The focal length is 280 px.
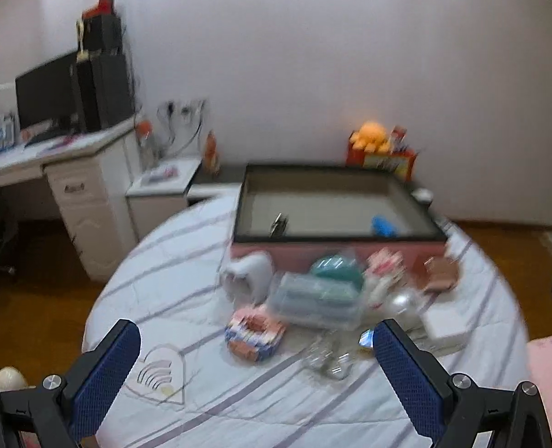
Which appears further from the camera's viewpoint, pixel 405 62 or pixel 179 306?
pixel 405 62

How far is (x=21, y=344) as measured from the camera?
82.6cm

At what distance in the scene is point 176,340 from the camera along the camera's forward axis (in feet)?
0.805

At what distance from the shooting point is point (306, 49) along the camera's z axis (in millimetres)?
1202

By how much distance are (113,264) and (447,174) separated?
200.9 centimetres

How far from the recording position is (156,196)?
117.1cm

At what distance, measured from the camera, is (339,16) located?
110.3 centimetres

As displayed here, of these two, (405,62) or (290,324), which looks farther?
(405,62)

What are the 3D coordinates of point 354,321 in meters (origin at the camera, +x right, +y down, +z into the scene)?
(0.076, 0.091, 0.248)

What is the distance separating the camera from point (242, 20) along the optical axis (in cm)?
110.8

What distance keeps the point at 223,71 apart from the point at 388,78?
0.857 meters

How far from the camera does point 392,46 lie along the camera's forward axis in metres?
1.181

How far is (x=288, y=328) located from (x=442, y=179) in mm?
1753

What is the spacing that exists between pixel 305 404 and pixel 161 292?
20.3cm

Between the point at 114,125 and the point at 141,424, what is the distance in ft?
4.195

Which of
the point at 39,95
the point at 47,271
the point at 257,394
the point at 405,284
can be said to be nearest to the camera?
the point at 257,394

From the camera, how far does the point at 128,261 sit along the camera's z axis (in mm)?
345

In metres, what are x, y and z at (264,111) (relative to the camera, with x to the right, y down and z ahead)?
(-0.051, -0.580, 1.372)

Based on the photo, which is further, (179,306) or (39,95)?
(39,95)

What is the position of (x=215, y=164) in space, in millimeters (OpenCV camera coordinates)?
(-292, -295, 1338)

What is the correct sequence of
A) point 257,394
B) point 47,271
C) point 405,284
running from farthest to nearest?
point 47,271 > point 405,284 > point 257,394

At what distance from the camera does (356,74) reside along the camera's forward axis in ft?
4.177

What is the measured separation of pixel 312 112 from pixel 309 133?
11.7 centimetres
